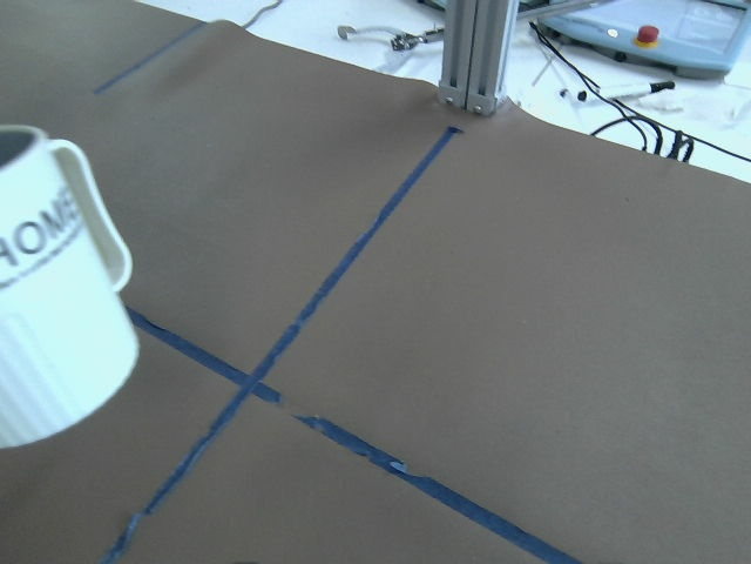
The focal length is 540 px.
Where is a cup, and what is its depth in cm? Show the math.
Position in the image: (48, 328)
Opposite edges: (69, 141), (69, 427)
Apparent size = 427 - 141 = 286 px
Actual size ≈ 11.8 cm
Distance from the camera = focal length · actual size / apparent size = 540 · 11.8 / 286 = 22.3 cm
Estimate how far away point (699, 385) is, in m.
0.38
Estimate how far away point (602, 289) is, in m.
0.43
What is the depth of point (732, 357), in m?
0.39
